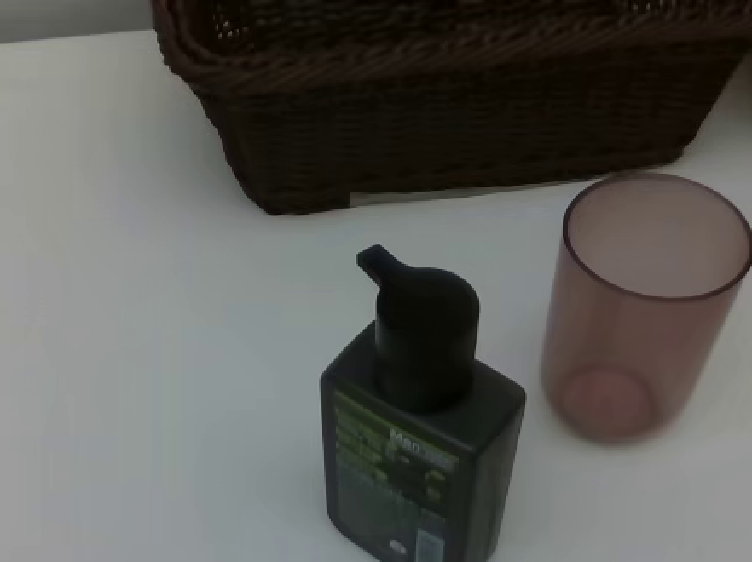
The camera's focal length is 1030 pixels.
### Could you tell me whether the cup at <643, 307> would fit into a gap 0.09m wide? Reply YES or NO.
YES.

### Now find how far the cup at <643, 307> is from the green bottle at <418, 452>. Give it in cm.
The distance is about 9.9cm.

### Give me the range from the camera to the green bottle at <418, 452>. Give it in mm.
332mm.

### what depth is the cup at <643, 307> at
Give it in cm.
Looks like 36.2cm.

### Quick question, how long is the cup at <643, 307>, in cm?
It comes to about 11.1cm.

